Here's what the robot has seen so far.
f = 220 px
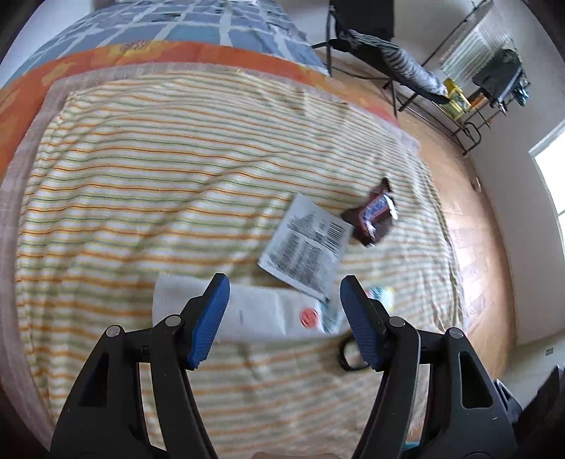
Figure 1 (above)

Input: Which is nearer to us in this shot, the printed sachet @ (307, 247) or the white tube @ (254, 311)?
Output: the white tube
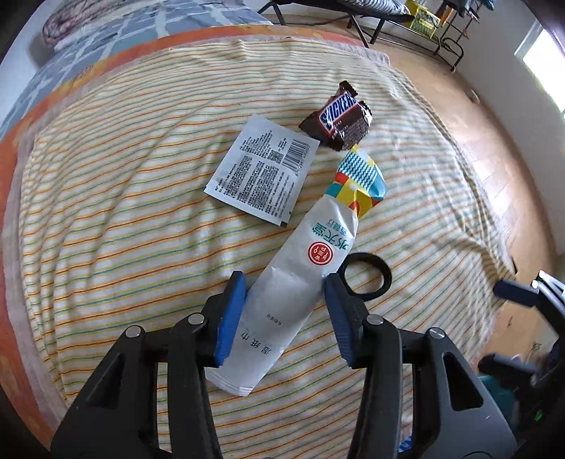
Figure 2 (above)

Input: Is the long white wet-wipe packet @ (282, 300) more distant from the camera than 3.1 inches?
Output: yes
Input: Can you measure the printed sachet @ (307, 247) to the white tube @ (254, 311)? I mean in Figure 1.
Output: roughly 2.6 inches
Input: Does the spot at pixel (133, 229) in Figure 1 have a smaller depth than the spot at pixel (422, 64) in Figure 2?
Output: yes
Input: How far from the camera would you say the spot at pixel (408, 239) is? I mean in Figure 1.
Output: roughly 9.5 inches
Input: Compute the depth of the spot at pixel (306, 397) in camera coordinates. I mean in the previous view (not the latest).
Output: roughly 4.9 inches
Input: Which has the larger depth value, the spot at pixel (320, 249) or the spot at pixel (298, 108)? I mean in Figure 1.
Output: the spot at pixel (298, 108)
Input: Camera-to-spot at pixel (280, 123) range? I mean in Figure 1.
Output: roughly 8.7 inches
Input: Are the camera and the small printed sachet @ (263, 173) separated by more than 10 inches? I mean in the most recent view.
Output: no
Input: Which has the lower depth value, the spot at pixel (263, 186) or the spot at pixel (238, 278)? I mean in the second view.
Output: the spot at pixel (238, 278)
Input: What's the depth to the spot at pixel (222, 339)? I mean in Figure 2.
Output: roughly 2.8 inches
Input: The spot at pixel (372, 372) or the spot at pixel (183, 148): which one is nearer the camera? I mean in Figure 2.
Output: the spot at pixel (372, 372)
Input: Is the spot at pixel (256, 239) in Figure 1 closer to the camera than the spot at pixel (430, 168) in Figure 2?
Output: yes
